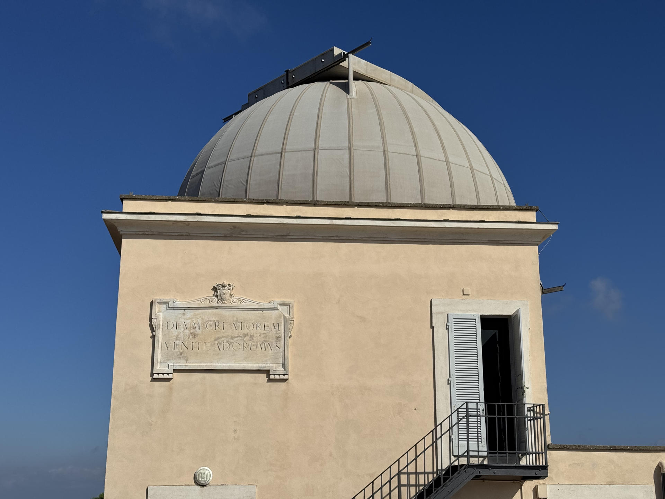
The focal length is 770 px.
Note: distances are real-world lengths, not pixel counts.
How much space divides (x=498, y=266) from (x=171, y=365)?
19.7 ft

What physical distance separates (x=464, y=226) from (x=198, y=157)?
7777 millimetres

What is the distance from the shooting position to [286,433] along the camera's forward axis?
1281cm

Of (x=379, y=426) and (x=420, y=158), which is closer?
(x=379, y=426)

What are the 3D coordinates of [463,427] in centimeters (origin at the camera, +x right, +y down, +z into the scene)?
(222, 301, 1300)

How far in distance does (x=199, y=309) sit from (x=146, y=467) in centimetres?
272

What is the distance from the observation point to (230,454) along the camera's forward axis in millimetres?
12664

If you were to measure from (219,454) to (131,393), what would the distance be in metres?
1.77

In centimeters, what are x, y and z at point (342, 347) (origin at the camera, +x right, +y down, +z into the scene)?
(16, 169, 1327)

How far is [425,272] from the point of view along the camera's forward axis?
13.7 metres

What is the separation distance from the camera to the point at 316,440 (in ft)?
42.1

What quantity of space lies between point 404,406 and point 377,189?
471 centimetres

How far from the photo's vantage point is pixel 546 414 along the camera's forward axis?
41.5ft

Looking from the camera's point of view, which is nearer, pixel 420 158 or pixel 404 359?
pixel 404 359

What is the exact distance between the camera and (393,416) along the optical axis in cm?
1303

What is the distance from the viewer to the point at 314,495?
12.6 m

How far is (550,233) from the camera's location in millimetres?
13953

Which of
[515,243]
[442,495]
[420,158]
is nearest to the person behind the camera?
[442,495]

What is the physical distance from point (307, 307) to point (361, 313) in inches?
37.6

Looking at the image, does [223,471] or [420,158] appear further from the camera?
[420,158]

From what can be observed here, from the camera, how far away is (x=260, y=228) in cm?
1359

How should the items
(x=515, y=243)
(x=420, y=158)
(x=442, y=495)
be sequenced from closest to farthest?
(x=442, y=495)
(x=515, y=243)
(x=420, y=158)

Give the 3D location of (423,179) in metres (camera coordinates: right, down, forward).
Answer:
(1.92, -1.48, 16.16)
